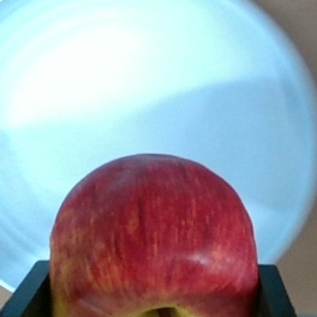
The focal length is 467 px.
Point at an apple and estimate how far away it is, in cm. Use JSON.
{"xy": [154, 270], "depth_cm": 12.8}
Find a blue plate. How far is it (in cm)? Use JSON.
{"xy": [96, 73], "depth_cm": 23.7}
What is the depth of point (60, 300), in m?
0.134
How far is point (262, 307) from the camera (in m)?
0.137
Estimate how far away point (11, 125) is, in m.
0.245
